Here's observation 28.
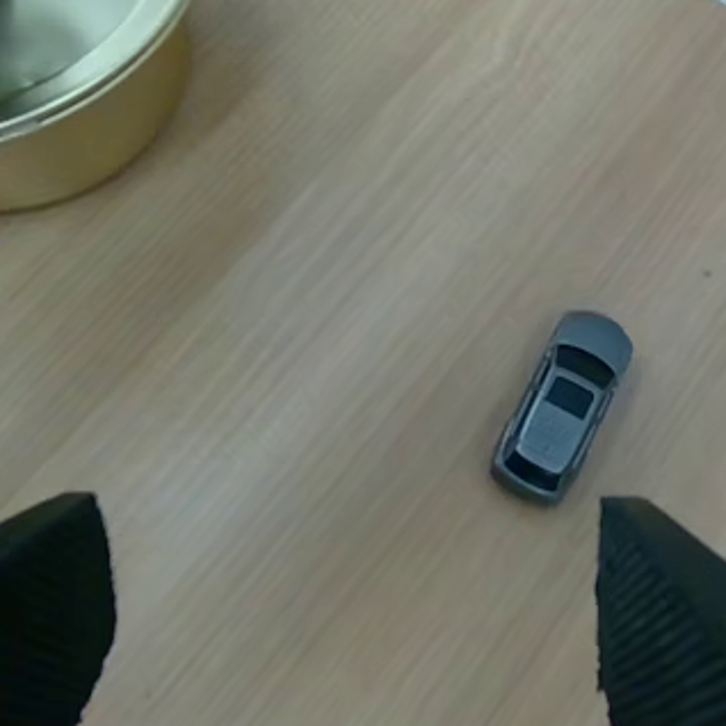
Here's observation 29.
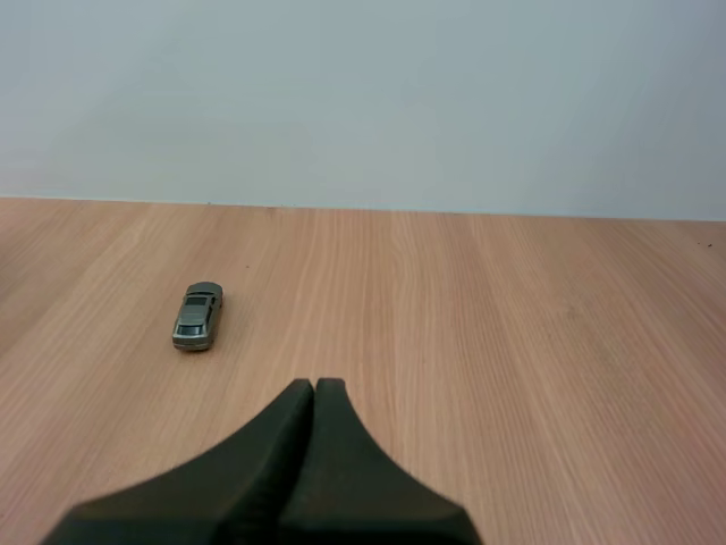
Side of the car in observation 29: left.
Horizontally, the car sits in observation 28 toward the right.
